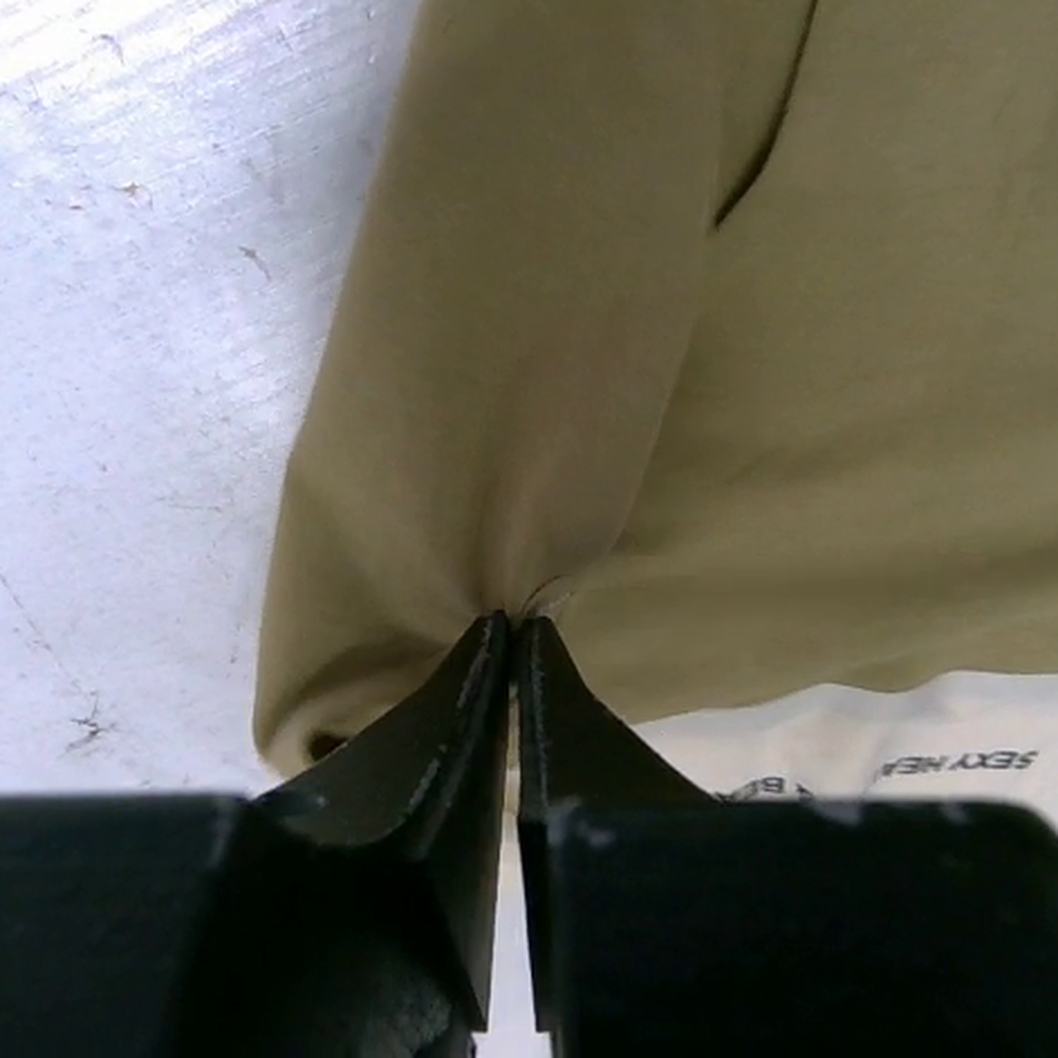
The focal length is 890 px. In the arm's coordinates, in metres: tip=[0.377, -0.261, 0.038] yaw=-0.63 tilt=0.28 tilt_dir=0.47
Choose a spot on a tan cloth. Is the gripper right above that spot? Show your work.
Tan cloth: pixel (891, 418)
Going straight down, the gripper lands at: (510, 555)
Error right in the picture ≈ 0.068 m
Error up in the picture ≈ 0.026 m
Picture right, in the arm's axes = (cos(yaw), sin(yaw)) = (cos(-0.63), sin(-0.63)) = (0.808, -0.589)
Picture up, in the arm's axes = (-sin(yaw), cos(yaw)) = (0.589, 0.808)
Move = error right · picture right + error up · picture up = 0.068 · (0.808, -0.589) + 0.026 · (0.589, 0.808) = (0.070, -0.019) m
New position = tip + move = (0.377, -0.261) + (0.070, -0.019) = (0.447, -0.280) m
Distance to move = √(0.070² + (-0.019)²) = 0.073 m
Lined up (within 0.02 m)? 0.073 ≥ 0.02, so no
